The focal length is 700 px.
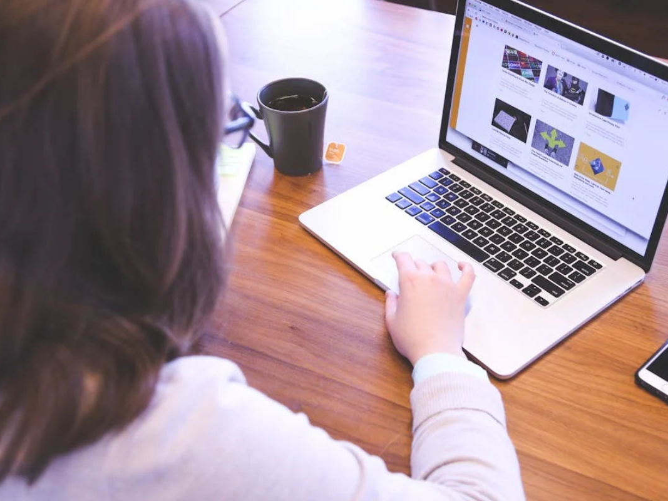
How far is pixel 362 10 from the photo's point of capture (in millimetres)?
1500

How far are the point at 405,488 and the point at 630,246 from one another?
0.46 meters

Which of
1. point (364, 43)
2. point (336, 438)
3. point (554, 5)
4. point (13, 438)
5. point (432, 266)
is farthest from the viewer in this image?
point (554, 5)

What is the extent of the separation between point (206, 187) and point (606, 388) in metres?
0.49

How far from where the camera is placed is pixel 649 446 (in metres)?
0.71

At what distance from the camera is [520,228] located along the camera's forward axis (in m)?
0.95

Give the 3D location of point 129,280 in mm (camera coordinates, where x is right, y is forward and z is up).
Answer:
(-163, 557, -24)

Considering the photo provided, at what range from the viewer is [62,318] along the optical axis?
52 cm

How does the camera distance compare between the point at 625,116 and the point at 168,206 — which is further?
the point at 625,116

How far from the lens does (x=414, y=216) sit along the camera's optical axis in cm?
99

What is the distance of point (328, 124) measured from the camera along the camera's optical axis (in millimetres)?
1178

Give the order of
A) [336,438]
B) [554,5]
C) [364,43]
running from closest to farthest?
[336,438] < [364,43] < [554,5]

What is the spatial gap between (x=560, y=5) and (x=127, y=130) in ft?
9.13

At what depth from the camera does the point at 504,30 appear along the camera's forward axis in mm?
919

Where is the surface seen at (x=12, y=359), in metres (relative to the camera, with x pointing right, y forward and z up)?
(-0.24, 0.51, -0.08)

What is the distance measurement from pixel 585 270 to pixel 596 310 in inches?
2.6

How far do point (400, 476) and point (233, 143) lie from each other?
679mm

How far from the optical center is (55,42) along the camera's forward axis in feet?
1.53

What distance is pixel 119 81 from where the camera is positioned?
1.59 ft

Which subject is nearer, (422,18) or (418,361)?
(418,361)

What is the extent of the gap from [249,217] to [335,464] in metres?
0.51

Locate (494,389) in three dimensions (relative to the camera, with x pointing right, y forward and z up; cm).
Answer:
(17, 73, -15)
